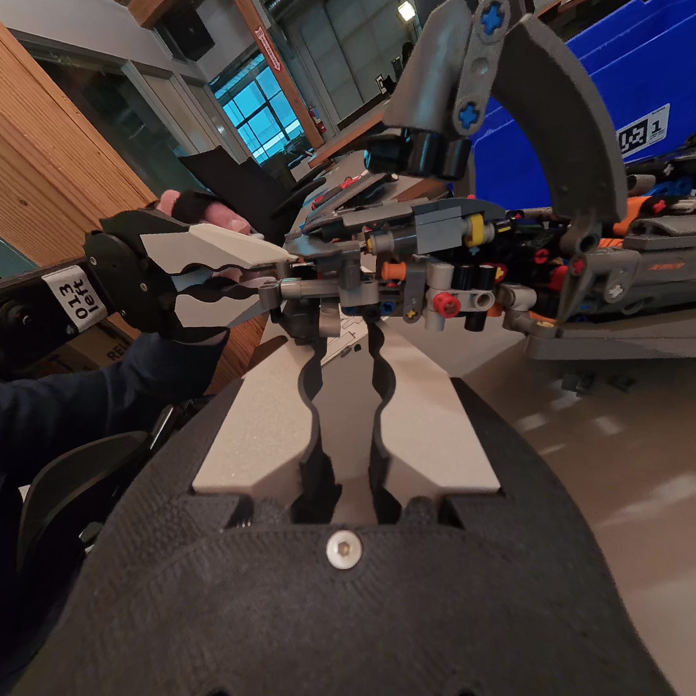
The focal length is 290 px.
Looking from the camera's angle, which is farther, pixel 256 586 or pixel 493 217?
pixel 493 217

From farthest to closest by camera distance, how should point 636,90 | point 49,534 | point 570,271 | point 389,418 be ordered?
point 636,90
point 49,534
point 570,271
point 389,418

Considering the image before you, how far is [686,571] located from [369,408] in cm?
18.5

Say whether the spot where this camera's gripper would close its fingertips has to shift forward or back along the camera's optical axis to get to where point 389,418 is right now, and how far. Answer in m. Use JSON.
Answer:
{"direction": "back", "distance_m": 0.073}

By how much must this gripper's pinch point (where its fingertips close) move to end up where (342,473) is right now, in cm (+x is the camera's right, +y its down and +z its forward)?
(-0.5, 11.1, 7.2)

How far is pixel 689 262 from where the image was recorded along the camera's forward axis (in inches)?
3.83

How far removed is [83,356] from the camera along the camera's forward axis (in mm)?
2500

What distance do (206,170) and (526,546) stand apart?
55.53 inches

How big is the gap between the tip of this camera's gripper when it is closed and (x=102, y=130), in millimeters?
4512

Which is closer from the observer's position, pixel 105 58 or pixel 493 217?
pixel 493 217

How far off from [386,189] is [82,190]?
520mm

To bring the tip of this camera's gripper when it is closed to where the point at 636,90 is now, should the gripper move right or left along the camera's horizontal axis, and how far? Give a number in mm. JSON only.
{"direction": "right", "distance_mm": 249}

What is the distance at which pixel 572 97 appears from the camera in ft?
0.243

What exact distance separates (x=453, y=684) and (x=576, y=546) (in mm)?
34

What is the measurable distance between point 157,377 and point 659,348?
0.388m

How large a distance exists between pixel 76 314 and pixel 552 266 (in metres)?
0.274

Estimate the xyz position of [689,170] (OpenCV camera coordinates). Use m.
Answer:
(0.147, -0.076, 0.126)

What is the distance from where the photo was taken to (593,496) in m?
0.142

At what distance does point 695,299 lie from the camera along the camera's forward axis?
10.6cm

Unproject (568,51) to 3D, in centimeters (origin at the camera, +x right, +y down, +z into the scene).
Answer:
(5.9, -8.0, 7.9)

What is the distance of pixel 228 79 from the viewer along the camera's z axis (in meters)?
4.959

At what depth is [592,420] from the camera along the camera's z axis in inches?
6.46

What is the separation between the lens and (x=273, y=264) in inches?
6.54

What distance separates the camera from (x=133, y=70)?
3.124 meters

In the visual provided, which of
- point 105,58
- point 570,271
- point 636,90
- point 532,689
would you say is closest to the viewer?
point 532,689

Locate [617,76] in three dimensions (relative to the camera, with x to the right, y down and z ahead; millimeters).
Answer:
(227, -229, 246)

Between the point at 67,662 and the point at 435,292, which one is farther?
the point at 435,292
